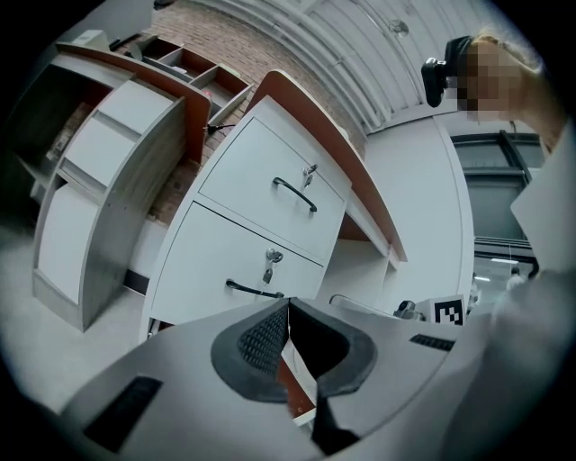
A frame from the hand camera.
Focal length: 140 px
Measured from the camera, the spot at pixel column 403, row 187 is 1.089 meters away.
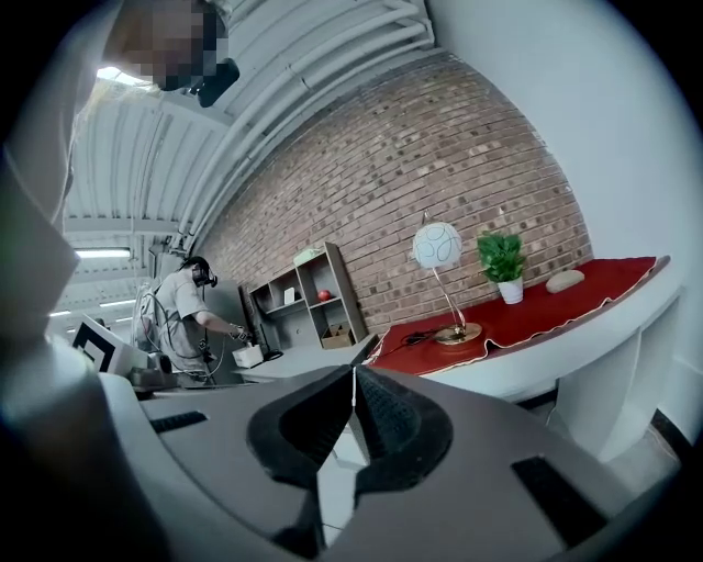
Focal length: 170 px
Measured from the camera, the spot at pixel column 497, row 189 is 0.632 meters away.
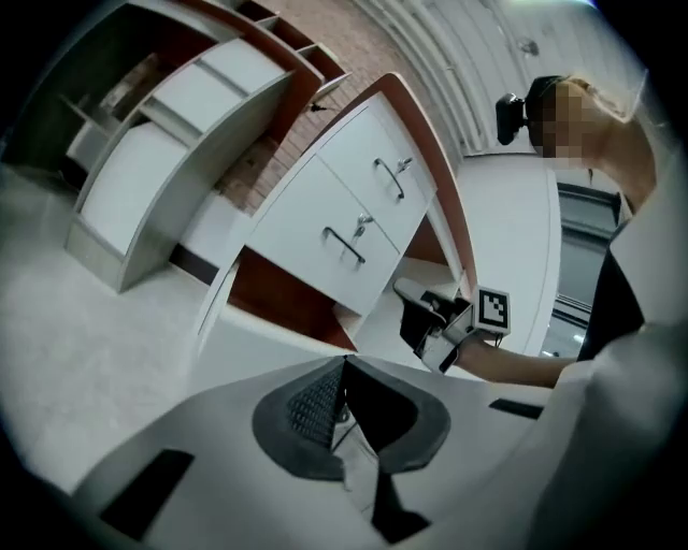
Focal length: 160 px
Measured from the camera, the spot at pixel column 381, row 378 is 0.075 meters away.
